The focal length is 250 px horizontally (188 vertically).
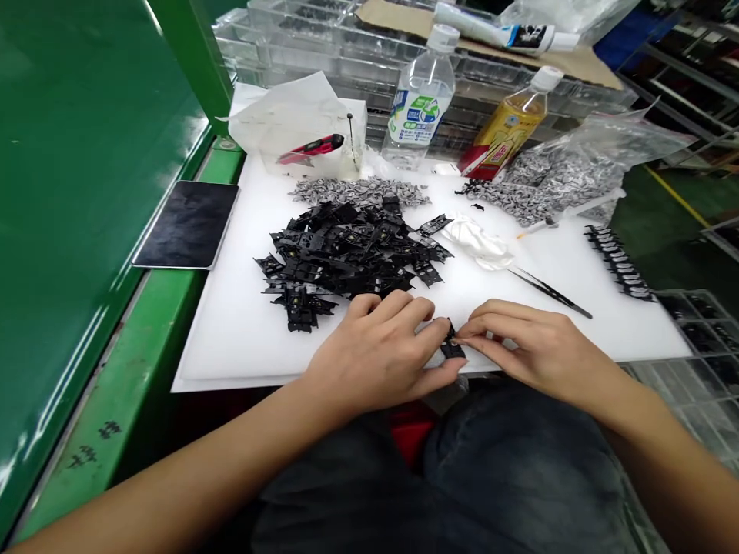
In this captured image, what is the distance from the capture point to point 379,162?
0.37m

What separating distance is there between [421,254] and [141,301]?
0.970 ft

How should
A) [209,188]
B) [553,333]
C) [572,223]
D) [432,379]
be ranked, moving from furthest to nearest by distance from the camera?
1. [572,223]
2. [209,188]
3. [432,379]
4. [553,333]

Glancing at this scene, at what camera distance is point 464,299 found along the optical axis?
293 millimetres

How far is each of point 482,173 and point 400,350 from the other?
1.372 feet

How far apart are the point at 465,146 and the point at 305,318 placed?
0.47 meters

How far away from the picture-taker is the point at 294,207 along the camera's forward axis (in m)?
0.32

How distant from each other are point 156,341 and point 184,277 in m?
0.09

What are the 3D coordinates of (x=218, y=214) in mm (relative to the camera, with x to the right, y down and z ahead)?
(-182, -100, 310)

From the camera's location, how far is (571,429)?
274 mm

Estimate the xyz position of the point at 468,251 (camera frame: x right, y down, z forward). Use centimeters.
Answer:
(13.3, -4.6, 32.0)

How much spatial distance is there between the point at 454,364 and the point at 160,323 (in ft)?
0.93

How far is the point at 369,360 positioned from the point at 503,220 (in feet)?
1.11

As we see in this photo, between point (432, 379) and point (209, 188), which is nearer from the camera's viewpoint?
point (432, 379)

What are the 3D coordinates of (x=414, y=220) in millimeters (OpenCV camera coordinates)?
(64, -103, 336)

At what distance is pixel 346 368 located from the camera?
0.20m

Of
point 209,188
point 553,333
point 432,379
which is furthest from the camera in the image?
point 209,188

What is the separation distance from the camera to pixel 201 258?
0.28 m

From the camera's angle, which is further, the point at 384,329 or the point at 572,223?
the point at 572,223

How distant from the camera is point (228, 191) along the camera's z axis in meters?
0.33

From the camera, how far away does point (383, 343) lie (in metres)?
0.19

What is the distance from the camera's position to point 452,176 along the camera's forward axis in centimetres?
40.5
